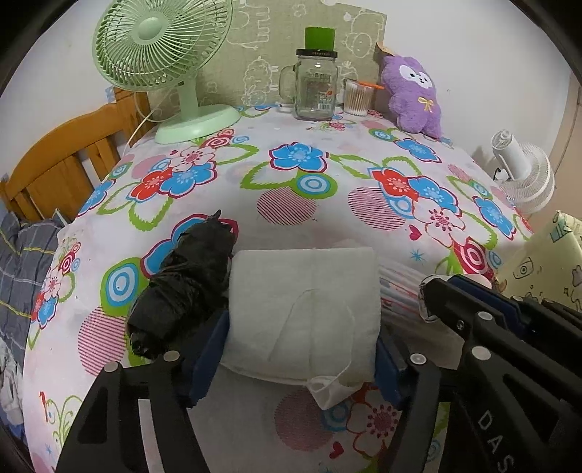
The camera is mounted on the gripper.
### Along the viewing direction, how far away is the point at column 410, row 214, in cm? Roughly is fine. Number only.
20

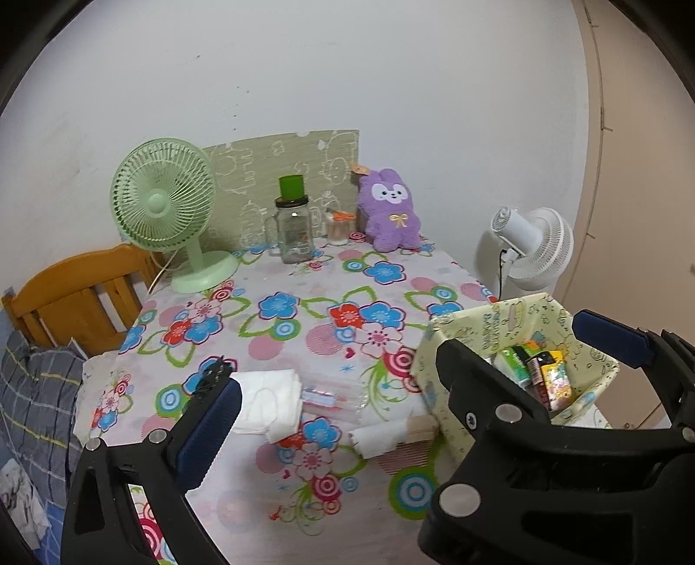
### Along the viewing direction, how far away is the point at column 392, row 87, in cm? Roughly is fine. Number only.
51

